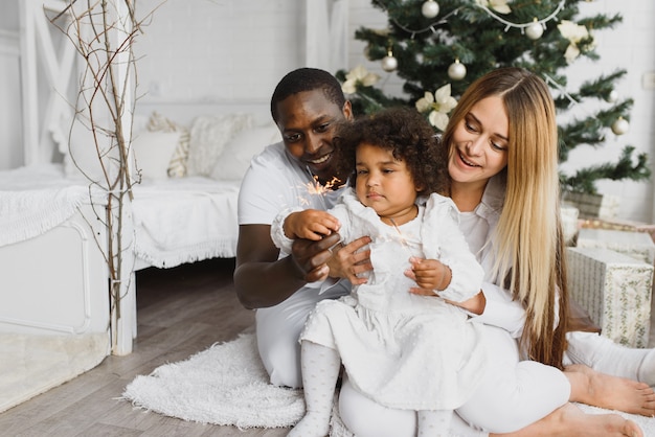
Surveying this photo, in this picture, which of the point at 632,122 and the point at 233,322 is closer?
the point at 233,322

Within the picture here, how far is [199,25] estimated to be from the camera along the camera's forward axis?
3.98 metres

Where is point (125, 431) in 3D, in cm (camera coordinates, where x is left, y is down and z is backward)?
(46, 49, -139)

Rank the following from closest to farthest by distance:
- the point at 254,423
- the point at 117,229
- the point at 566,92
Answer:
the point at 254,423 < the point at 117,229 < the point at 566,92

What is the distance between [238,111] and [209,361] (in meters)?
2.35

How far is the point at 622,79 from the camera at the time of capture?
3.52 meters

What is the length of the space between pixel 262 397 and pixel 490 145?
0.83 m

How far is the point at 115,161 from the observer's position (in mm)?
1921

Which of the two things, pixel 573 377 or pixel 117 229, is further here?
pixel 117 229

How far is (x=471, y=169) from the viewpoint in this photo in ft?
4.77

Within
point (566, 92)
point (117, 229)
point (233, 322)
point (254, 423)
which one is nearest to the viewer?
point (254, 423)

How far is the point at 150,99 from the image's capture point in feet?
13.3

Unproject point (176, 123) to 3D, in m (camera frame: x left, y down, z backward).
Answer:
(0.98, -0.61, -3.93)

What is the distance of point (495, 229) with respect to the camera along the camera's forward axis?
4.88 ft

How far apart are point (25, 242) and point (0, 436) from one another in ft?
2.43

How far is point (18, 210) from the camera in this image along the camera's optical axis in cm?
195

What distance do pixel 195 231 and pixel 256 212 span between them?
1002mm

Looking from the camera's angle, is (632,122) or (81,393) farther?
(632,122)

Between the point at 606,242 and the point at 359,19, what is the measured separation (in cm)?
216

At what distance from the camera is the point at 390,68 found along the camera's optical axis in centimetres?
271

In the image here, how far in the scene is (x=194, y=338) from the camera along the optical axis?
6.88 feet

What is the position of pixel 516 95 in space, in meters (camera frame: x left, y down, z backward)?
(-0.44, -0.29, -1.43)

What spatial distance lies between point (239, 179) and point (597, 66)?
7.22 ft
